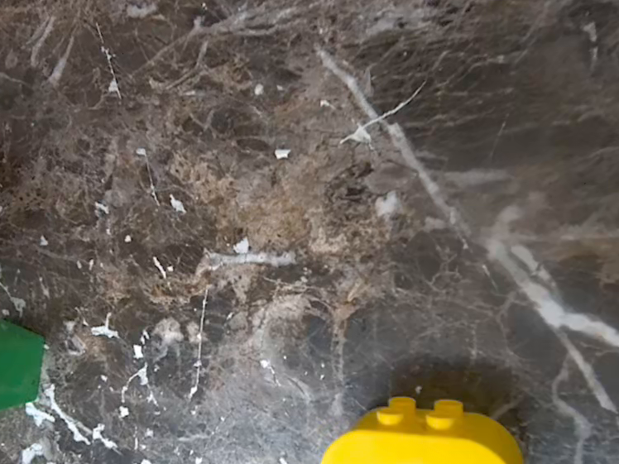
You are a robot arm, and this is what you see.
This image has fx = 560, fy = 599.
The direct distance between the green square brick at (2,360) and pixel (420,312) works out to 19 centimetres.
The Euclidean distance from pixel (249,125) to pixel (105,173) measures 8 centimetres.
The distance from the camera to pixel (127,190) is 25 centimetres.
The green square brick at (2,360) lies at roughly 24 centimetres from the camera.
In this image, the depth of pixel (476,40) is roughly 20 centimetres.
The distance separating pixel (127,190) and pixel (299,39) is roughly 10 centimetres.
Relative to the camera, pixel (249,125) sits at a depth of 23 centimetres.
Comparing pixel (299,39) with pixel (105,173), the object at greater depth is pixel (105,173).
